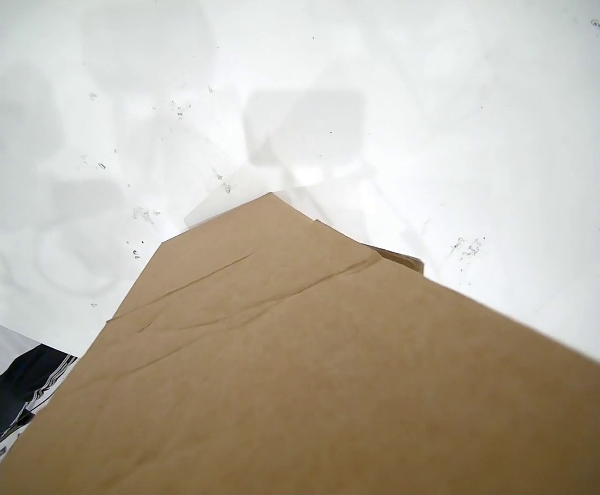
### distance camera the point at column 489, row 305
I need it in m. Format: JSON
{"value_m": 0.196}

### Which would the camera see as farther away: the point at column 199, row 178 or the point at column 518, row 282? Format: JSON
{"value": "point at column 518, row 282"}

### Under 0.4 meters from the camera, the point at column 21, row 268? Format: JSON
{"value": true}

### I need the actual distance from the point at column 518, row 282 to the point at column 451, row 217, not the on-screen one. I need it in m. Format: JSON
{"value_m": 0.107}

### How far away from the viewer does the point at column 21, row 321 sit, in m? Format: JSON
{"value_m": 0.212}

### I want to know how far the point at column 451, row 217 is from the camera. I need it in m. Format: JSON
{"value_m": 0.159}

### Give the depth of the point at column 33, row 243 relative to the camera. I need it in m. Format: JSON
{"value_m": 0.173}

